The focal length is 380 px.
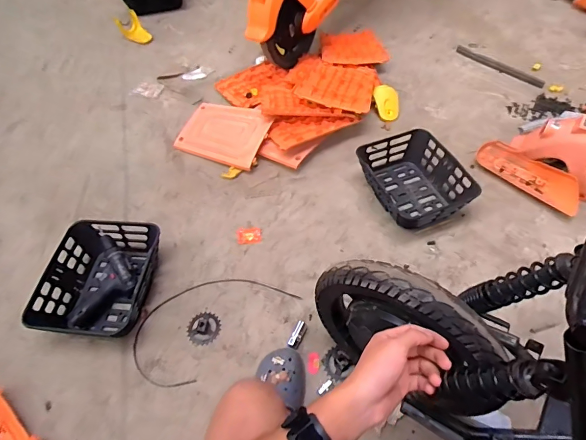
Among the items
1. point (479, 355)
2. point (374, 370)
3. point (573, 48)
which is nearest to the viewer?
point (374, 370)

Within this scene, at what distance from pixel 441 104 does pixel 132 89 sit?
1294 millimetres

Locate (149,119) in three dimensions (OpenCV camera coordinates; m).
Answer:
(-0.572, -0.401, 1.525)

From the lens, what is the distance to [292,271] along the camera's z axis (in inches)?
42.78

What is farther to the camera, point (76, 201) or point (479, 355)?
point (76, 201)

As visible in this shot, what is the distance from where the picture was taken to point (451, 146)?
1.384m

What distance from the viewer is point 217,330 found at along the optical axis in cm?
100.2

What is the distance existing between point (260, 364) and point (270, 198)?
1.751ft

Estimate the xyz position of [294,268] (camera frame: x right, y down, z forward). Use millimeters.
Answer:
(6, 139, 1090)

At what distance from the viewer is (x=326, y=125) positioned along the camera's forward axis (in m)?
1.366

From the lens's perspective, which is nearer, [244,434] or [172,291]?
[244,434]

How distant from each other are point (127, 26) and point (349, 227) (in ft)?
5.133

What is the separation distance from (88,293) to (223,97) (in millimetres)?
900

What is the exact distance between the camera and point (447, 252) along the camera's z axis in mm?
1109

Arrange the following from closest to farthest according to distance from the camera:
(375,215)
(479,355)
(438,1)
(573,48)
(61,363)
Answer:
(479,355), (61,363), (375,215), (573,48), (438,1)

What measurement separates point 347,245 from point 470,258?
347 mm

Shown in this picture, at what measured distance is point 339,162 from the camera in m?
1.333

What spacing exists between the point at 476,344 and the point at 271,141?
0.947 m

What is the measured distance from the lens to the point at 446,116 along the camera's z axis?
4.848ft

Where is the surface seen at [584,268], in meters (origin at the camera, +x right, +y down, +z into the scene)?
(0.295, 0.049, 0.387)

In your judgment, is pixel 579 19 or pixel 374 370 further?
pixel 579 19

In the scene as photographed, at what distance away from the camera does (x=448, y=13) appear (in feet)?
6.619

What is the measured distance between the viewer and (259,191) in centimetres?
127.5
